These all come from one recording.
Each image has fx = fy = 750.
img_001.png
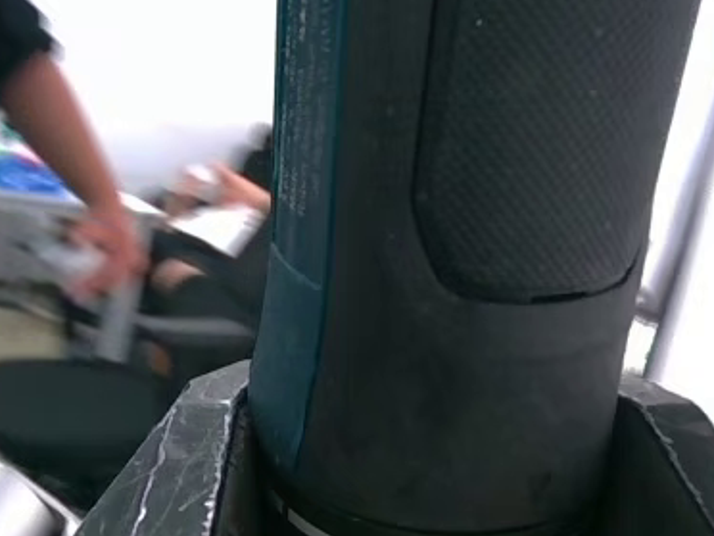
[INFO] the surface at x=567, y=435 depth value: 0.070 m
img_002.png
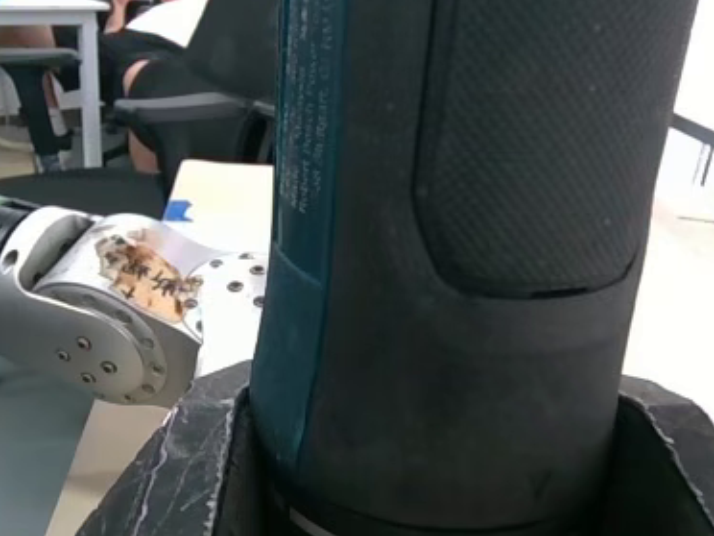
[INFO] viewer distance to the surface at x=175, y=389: 0.250 m
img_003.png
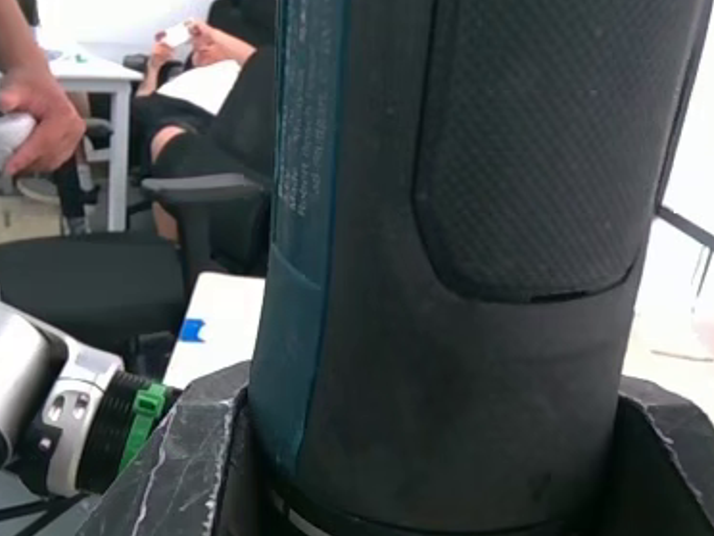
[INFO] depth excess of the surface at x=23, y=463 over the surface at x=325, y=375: 0.246 m
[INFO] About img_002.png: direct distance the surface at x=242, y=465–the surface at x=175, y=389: 0.184 m
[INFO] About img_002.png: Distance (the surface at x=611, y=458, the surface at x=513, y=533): 0.015 m
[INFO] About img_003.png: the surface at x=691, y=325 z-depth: 0.756 m
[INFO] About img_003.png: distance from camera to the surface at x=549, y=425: 0.069 m
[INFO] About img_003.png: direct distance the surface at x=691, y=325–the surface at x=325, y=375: 0.771 m
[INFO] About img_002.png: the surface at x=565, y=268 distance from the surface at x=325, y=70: 0.026 m
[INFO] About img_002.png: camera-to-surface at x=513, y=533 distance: 0.072 m
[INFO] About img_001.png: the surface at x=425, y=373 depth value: 0.065 m
